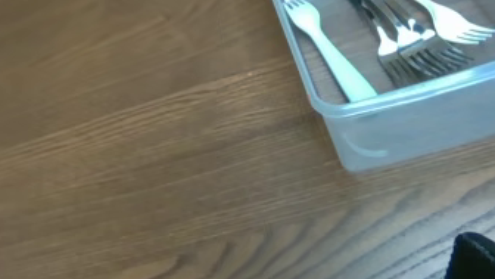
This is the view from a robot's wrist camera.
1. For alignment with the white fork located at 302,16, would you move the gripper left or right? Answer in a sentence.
To reach the white fork located at 302,16, the hand has to go right.
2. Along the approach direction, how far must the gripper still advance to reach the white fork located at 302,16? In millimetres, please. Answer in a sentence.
In the pointing direction, the distance still to close between the jaws and the white fork located at 302,16 is 369 millimetres.
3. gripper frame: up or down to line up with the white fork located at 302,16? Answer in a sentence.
In gripper coordinates, pointing straight at the white fork located at 302,16 requires the gripper to move down.
